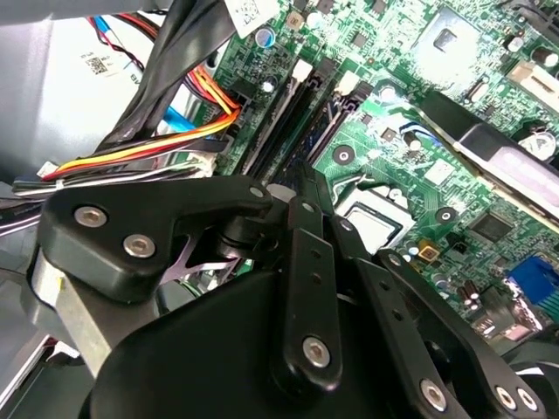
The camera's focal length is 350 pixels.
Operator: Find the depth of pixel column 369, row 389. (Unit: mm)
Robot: Pixel column 369, row 389 is at a depth of 69 mm.
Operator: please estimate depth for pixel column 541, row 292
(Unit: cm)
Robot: The distance between the lens and pixel column 541, row 292 is 20.4 cm.
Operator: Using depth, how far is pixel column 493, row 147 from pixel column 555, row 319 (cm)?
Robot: A straight line from pixel column 493, row 147 to pixel column 555, row 319 would be 15.9 cm long.
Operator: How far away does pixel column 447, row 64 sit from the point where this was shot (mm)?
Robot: Seen from the camera, pixel column 447, row 64 lies at a depth of 164 mm.
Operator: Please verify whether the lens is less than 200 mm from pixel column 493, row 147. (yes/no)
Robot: yes
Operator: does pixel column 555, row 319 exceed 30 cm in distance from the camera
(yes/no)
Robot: no
